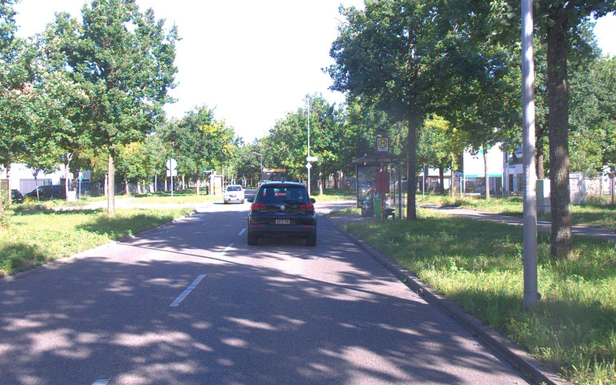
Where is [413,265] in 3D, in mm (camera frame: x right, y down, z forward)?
(1834, 1217, 10844)

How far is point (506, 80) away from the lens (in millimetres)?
20776

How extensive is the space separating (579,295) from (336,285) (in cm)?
378

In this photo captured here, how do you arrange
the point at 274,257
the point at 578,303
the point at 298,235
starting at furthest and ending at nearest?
the point at 298,235 > the point at 274,257 > the point at 578,303

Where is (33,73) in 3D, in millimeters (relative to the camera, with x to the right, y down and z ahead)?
(-7972, -3303, 17788)

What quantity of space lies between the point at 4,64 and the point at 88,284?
28.9 ft

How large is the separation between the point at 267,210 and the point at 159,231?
869 centimetres

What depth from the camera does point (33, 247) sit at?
14006 mm

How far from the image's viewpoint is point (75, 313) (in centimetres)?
772

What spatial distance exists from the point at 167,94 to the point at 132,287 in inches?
858

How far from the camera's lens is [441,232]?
17.9 metres

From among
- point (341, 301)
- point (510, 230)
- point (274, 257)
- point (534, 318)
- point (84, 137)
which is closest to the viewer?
point (534, 318)

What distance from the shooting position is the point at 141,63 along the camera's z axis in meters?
28.0

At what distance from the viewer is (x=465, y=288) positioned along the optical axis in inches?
321

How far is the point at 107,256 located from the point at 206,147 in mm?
52035

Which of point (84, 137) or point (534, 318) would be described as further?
point (84, 137)

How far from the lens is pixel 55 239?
1662 cm

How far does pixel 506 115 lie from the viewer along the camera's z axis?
20117 millimetres

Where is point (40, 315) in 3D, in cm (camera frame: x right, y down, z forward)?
(-336, 147, 775)

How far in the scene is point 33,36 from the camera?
18.1m

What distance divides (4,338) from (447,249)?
8710mm

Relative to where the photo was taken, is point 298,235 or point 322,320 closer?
point 322,320

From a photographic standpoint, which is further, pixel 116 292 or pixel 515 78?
pixel 515 78
